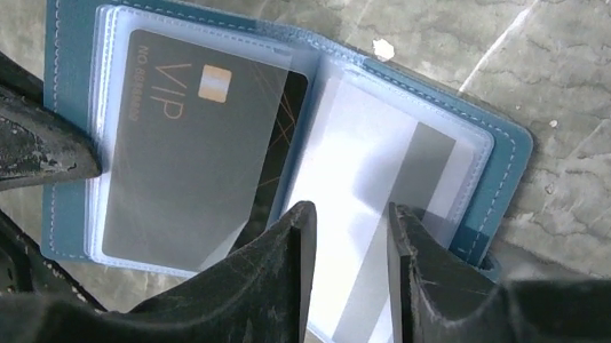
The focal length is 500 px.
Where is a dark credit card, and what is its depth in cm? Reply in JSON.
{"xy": [211, 103], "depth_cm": 15.7}
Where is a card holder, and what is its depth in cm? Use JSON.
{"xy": [390, 141], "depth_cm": 15.3}
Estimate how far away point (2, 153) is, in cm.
15.5
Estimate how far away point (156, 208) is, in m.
0.171
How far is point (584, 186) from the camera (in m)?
0.131
